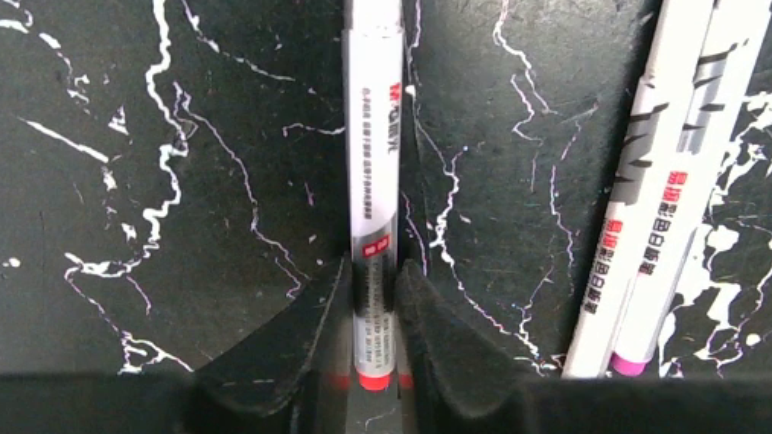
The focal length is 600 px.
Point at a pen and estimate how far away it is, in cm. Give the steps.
Position in the image: (666, 87)
Edge pixels: (625, 140), (673, 153)
Size in the image = √((673 - 625)² + (153 - 140)²) = 50 px
Physical size ≈ 1.0 cm
Depth = focal length × physical size / size in the image = 600 × 1.0 / 50 = 12.0 cm
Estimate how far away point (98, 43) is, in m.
0.114
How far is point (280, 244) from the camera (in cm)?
14.4
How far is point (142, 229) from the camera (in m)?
0.140
